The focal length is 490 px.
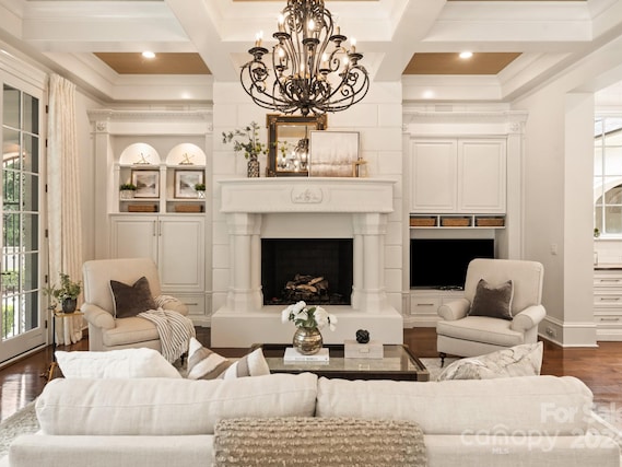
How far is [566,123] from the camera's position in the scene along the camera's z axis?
508cm

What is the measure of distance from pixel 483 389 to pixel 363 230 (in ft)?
12.3

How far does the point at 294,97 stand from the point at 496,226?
160 inches

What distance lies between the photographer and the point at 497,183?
20.0ft

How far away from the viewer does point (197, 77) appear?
599cm

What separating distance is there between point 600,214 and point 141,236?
5.69m

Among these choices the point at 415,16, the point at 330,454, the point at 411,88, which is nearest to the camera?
the point at 330,454

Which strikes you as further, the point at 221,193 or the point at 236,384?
the point at 221,193

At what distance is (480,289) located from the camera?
4.49 metres

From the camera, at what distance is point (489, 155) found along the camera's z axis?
20.0ft

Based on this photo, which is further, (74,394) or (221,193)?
(221,193)

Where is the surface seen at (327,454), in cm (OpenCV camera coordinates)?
(4, 60, 133)

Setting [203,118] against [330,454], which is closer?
[330,454]

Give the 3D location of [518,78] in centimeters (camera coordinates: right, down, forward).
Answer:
(237, -177, 560)

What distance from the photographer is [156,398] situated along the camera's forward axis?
1.45 m

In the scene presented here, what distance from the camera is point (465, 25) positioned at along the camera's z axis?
4082 millimetres

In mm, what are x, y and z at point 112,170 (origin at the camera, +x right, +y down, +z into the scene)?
(-2546, -811, 6190)

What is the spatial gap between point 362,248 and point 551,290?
2131mm

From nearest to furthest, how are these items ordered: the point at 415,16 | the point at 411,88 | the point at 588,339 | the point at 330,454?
the point at 330,454 → the point at 415,16 → the point at 588,339 → the point at 411,88

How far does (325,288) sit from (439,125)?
2.49 metres

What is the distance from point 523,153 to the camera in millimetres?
6051

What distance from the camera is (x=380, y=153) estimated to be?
5.41 m

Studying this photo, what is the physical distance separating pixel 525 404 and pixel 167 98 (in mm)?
5647
